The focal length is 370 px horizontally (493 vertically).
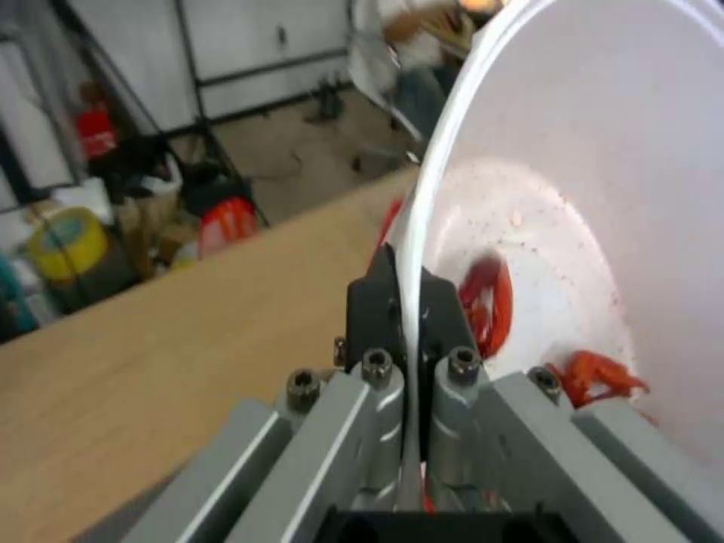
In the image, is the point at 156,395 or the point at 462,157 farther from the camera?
the point at 156,395

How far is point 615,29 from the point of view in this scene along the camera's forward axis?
176 mm

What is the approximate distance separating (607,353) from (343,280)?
0.40 m

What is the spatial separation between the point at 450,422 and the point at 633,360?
20.0 cm

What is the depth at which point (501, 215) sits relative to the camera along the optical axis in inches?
8.55

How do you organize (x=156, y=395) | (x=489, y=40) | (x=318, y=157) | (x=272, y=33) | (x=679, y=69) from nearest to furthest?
(x=489, y=40)
(x=679, y=69)
(x=156, y=395)
(x=318, y=157)
(x=272, y=33)

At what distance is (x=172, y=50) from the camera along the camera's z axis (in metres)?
2.49

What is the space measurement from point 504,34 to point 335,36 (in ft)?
11.14

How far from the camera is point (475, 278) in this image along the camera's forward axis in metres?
0.21

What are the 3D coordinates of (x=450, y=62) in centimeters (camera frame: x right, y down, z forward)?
(39.7, -70.2, 161.4)

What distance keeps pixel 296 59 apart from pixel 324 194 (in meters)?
1.29

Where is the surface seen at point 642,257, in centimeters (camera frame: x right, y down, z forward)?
(17.5, -0.7, 22.5)

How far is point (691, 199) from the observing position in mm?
204

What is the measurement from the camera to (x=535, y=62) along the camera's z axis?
0.18 metres

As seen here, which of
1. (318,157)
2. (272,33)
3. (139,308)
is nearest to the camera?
(139,308)

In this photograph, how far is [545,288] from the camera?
0.726 ft

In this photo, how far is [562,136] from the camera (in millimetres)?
213

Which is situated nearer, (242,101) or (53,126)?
(53,126)

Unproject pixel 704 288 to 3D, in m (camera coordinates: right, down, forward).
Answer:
(0.196, 0.006, 0.206)

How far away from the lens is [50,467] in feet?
1.29

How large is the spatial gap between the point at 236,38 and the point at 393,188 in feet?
8.27

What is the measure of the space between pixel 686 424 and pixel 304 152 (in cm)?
248.7

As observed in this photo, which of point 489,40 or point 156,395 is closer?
point 489,40
